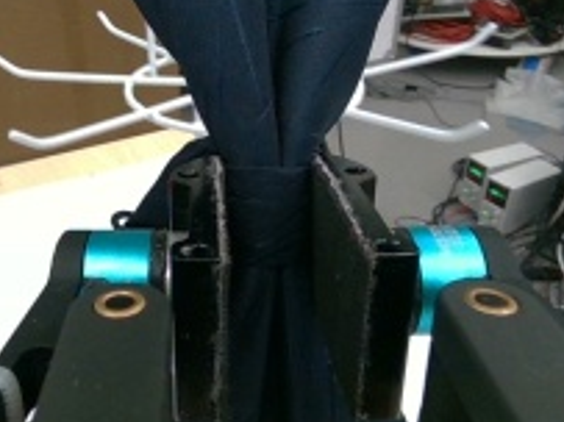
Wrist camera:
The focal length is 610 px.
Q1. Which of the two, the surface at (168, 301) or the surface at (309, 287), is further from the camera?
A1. The surface at (309, 287)

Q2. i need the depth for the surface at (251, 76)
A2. 9.8 cm

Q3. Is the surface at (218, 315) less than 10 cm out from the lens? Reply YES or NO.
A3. YES

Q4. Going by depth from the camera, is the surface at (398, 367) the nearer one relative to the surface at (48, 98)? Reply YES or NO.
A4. YES

